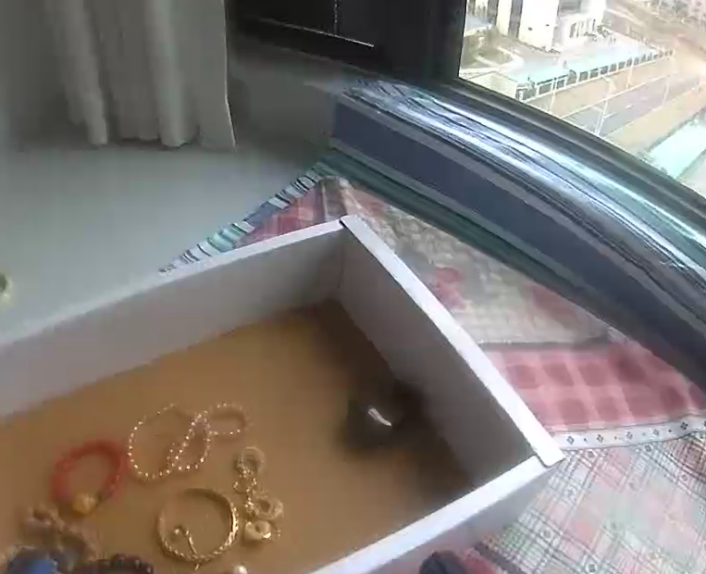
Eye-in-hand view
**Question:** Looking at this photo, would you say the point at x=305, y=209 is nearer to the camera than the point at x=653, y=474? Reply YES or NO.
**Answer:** NO

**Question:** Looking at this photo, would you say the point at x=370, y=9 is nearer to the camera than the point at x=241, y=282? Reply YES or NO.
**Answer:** NO

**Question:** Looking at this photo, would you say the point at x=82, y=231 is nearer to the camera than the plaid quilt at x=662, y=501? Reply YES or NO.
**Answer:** NO

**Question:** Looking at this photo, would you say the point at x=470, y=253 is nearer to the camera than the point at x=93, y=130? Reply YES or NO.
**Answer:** YES

